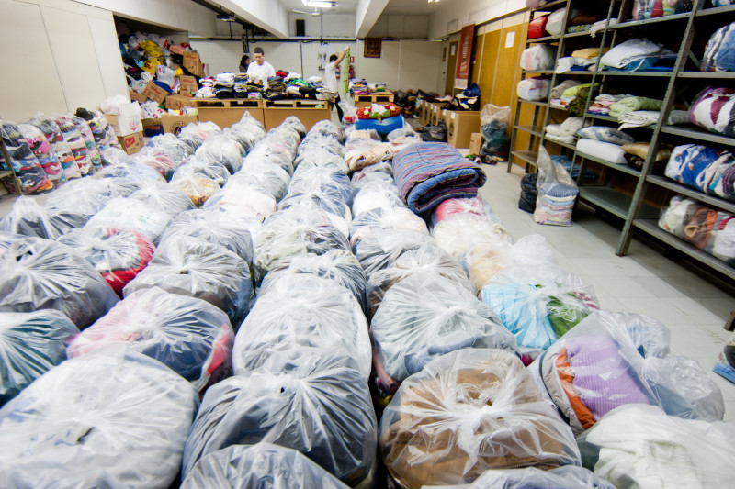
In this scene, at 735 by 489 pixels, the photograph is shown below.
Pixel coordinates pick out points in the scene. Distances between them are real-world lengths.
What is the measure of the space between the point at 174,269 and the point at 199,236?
29 cm

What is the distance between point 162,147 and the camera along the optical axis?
3.48 meters

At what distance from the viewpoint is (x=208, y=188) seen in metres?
2.62

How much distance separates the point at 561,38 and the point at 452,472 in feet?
15.3

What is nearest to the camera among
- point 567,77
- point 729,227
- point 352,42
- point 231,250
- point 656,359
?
point 656,359

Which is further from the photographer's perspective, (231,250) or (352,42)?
(352,42)

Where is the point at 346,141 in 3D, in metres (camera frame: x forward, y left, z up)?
(3.92, 0.22, 1.09)

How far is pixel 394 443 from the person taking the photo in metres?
0.85

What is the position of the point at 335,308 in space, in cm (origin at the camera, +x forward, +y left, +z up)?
(113, 10, -20)

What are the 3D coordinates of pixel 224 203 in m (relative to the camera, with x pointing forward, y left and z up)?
(2.13, 0.82, 0.24)

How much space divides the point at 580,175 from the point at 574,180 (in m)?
0.12

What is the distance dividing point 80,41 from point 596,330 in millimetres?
7571

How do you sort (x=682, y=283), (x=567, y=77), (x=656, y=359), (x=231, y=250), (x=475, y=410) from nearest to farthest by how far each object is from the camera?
1. (x=475, y=410)
2. (x=656, y=359)
3. (x=231, y=250)
4. (x=682, y=283)
5. (x=567, y=77)

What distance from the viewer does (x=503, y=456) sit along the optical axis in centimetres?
74

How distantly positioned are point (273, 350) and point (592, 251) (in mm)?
2994

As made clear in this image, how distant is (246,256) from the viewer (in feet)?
5.62

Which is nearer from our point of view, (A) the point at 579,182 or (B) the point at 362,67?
(A) the point at 579,182

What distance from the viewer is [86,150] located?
514 centimetres

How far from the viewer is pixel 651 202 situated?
3365 mm

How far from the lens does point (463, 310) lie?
1122 millimetres

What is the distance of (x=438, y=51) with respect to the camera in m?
11.0

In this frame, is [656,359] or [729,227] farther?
[729,227]

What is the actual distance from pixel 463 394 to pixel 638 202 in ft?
9.31
